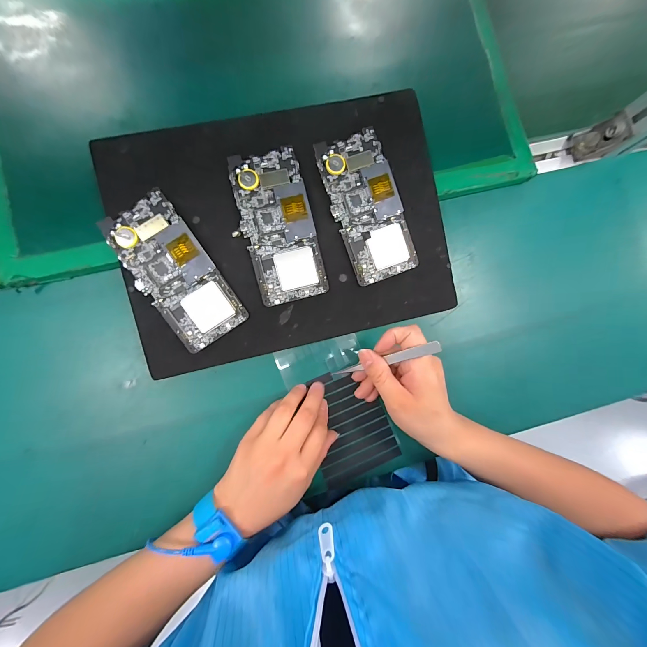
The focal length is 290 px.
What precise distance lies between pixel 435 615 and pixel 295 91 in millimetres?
946

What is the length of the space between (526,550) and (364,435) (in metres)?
0.162

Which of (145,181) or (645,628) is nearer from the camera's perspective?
(645,628)

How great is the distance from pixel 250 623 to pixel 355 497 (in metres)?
0.108

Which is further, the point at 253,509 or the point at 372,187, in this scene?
the point at 372,187

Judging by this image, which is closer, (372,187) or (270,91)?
(372,187)

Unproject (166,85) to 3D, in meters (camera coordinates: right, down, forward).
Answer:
(-0.325, -0.494, 0.595)

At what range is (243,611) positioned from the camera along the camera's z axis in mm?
191

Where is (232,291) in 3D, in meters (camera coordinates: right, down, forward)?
(-0.096, -0.034, 0.304)

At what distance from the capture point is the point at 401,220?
0.318m

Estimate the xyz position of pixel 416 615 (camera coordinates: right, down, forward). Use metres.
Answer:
(0.053, 0.167, 0.164)

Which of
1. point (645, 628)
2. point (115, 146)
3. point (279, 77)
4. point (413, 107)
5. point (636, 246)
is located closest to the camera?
point (645, 628)

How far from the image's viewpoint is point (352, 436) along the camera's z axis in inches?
12.88

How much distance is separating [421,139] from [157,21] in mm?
592

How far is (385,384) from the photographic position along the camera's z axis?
27.0 cm

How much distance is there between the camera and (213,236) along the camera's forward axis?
0.301 metres

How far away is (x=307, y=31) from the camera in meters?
0.643

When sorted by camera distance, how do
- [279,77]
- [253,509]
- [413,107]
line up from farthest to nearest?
[279,77]
[413,107]
[253,509]

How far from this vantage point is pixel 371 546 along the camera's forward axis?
0.203 m

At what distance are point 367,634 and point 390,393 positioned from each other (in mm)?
158

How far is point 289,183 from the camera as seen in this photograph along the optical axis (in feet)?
0.985

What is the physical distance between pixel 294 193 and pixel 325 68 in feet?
2.050

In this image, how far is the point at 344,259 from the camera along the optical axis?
31.9 cm
